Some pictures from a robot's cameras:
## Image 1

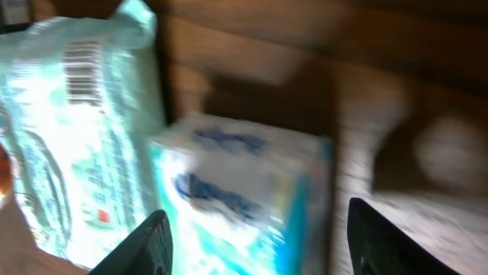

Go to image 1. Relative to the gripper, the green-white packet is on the left.
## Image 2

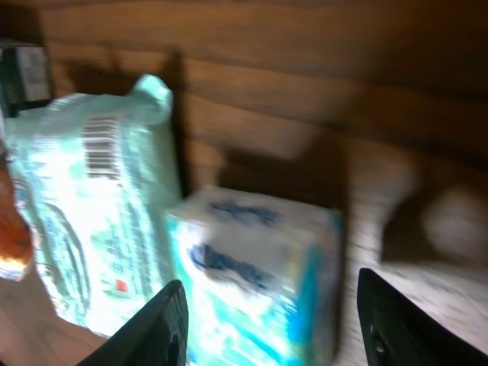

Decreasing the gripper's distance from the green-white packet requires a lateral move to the left.
